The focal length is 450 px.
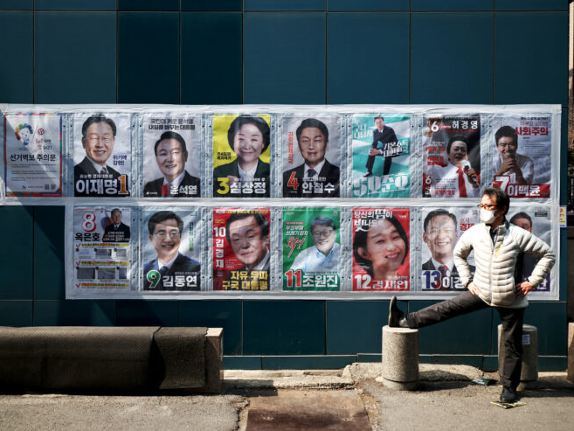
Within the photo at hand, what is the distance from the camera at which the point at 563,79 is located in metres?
6.29

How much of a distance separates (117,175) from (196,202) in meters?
1.16

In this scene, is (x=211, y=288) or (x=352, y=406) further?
(x=211, y=288)

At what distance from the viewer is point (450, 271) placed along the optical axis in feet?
20.5

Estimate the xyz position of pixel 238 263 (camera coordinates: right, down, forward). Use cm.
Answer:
(-68, 67, 621)

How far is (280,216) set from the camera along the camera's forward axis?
20.3 ft

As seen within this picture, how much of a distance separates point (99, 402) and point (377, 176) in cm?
447

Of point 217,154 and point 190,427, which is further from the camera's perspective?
point 217,154

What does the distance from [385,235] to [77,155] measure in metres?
4.43

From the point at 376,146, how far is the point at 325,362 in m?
3.07

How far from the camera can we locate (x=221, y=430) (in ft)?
14.7

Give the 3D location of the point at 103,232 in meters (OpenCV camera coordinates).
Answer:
(-2.55, 0.24, 6.18)

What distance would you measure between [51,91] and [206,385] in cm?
449

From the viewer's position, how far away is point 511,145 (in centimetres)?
626

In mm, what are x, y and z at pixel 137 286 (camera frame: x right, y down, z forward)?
(-2079, 984, 6211)

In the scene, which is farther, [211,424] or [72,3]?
[72,3]

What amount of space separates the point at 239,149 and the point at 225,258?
4.97ft

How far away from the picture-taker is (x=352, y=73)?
20.4 ft

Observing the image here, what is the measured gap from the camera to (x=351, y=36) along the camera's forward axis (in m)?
6.22

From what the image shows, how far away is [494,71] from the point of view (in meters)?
6.27

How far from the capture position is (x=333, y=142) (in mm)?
6226
